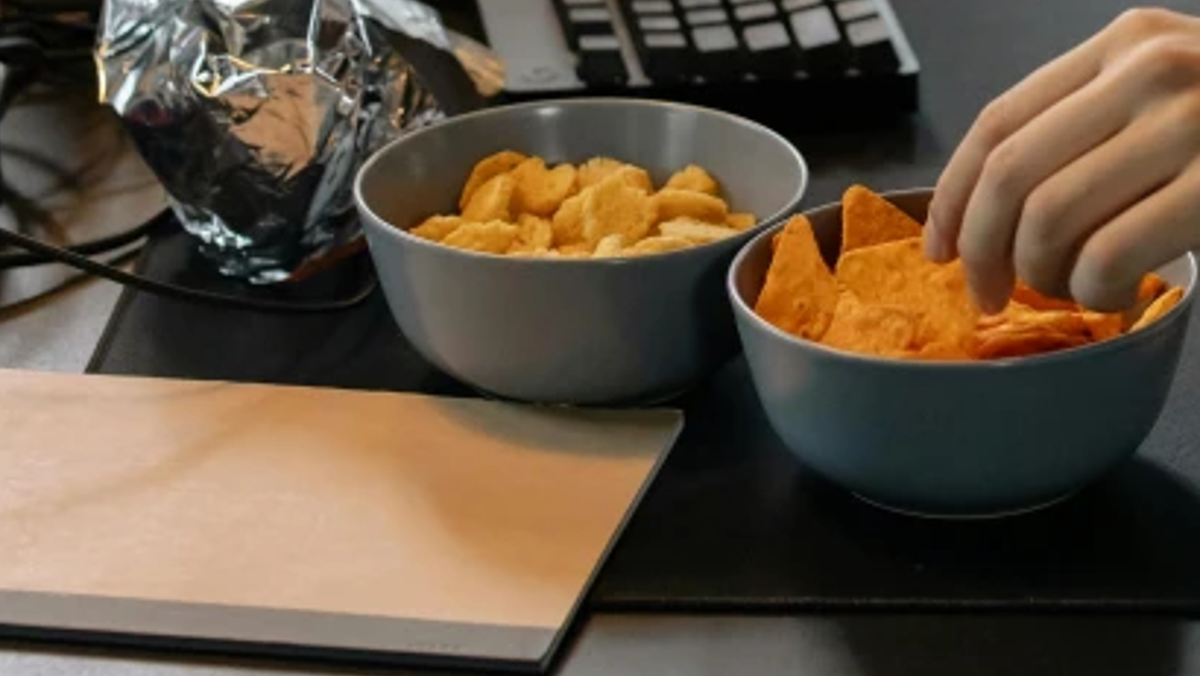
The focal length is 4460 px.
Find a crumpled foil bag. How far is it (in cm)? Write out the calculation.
Pixel: (273, 95)
Edge pixels: (100, 83), (496, 92)
Apparent size = sqrt((496 - 100)**2 + (92 - 83)**2) = 396 px
Actual size ~ 14.3 cm
Distance from the camera = focal length * actual size / apparent size = 4460 * 14.3 / 396 = 161.1 cm
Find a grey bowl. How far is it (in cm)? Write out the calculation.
Pixel: (958, 402)
Edge pixels: (753, 378), (1151, 419)
Apparent size = sqrt((1151 - 753)**2 + (419 - 378)**2) = 400 px
Actual size ~ 12.9 cm
Distance from the camera = focal length * actual size / apparent size = 4460 * 12.9 / 400 = 143.8 cm
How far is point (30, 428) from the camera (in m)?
1.530
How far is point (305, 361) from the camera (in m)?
1.572
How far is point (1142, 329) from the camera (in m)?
1.435
